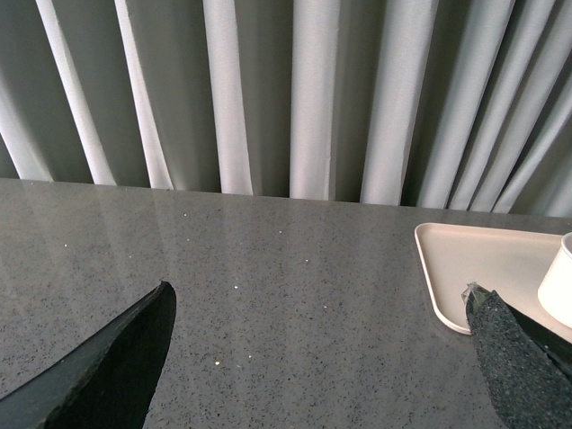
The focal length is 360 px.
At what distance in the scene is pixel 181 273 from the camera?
18.66 inches

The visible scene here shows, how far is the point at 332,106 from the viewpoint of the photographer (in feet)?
1.83

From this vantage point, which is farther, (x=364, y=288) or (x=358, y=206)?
(x=358, y=206)

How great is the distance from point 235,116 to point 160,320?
0.53m

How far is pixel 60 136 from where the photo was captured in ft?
2.27

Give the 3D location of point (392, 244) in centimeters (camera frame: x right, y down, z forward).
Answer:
(16.1, 4.5, 54.3)

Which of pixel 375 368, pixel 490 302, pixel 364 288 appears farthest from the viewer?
pixel 364 288

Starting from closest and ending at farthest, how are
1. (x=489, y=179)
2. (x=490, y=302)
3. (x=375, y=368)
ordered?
(x=490, y=302) < (x=375, y=368) < (x=489, y=179)

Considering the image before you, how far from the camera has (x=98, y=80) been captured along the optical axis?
593mm

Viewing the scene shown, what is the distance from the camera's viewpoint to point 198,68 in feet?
1.94

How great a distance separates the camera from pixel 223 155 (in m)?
0.64

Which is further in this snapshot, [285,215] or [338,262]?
[285,215]

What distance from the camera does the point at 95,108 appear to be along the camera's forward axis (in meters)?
0.61

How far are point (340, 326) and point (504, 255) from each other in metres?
0.29

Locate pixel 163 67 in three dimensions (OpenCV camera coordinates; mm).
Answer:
(-191, -229, 557)

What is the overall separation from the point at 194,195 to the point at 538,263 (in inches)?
22.21

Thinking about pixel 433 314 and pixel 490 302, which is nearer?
pixel 490 302

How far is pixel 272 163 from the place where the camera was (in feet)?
2.16

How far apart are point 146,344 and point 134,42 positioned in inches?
21.71

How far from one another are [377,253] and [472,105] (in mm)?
254

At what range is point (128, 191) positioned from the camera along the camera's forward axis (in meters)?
0.68

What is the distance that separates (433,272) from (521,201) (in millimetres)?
275

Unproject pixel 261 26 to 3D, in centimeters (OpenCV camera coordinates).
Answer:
(-3.6, -27.5, 52.6)
